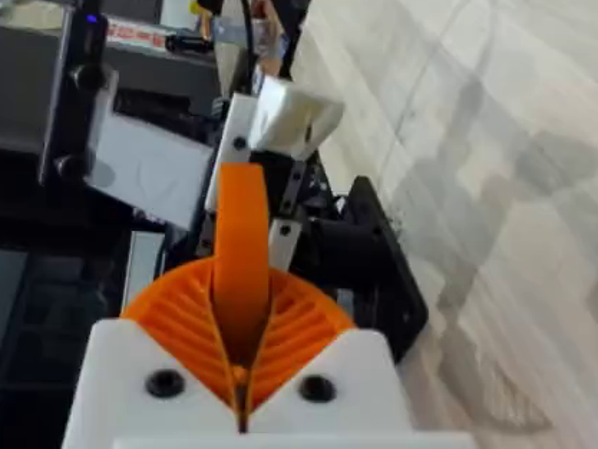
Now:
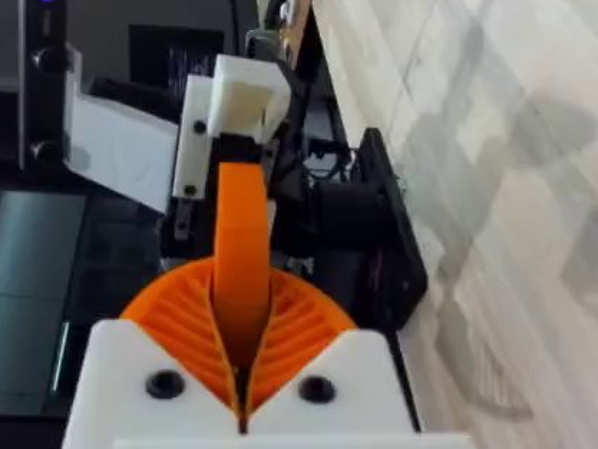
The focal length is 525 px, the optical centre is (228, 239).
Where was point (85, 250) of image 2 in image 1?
[26, 308]
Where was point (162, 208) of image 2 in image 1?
[186, 224]
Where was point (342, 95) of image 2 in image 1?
[325, 149]
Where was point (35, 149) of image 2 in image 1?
[58, 163]
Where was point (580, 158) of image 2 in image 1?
[588, 185]
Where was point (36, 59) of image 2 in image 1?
[74, 75]
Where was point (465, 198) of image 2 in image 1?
[467, 231]
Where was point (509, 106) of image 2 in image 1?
[512, 147]
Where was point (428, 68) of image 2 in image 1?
[422, 119]
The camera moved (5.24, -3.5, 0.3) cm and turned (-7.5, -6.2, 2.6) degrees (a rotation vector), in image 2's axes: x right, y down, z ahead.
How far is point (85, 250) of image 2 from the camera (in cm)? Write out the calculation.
Same point in image 1: (26, 308)
Lens distortion: small
With the camera's turn undone = (26, 308) rotated by (7.5, 6.2, -2.6) degrees = (92, 245)
Shift in x = 92 - 85 = 7 px, too small to triangulate
Depth by eye ≈ 368.8 cm
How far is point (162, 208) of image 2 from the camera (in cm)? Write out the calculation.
Same point in image 1: (186, 224)
Lens distortion: small
With the camera's turn undone = (186, 224) rotated by (7.5, 6.2, -2.6) degrees = (241, 155)
Shift in x = 241 - 162 = 79 px
Pixels from centre = 241 - 228 = 13 px
Depth = (focal length · move right - pixels from centre · move ahead) / shift = (525 · 5.24 - 13 · 0.3) / 79 = (2751 - 3.9) / 79 = 2747.1 / 79 = 34.8 cm
